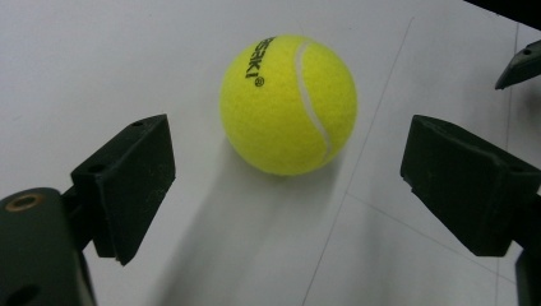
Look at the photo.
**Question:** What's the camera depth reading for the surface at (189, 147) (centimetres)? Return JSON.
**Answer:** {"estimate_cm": 15.5}

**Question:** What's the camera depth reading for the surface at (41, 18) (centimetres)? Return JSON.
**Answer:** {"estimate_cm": 18.2}

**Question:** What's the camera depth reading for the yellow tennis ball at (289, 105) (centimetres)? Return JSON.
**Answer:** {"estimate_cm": 10.7}

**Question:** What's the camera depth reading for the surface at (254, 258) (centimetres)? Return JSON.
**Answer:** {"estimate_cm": 13.4}

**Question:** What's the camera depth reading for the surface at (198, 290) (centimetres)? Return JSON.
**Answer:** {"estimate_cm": 12.3}

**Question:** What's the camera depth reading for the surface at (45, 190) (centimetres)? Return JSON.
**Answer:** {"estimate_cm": 6.5}

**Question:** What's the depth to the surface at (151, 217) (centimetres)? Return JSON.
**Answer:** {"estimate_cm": 8.4}

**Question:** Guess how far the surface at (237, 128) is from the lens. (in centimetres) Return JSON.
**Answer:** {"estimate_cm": 11.7}

